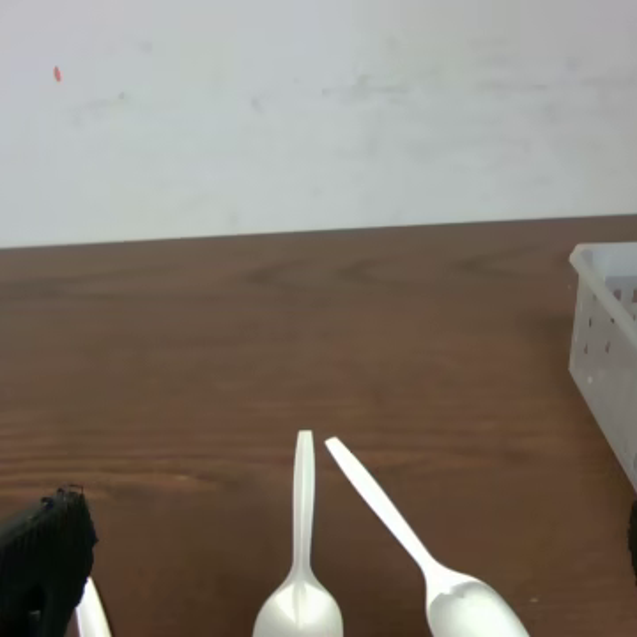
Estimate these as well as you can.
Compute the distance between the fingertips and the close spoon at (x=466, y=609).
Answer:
The gap is 7.2 in.
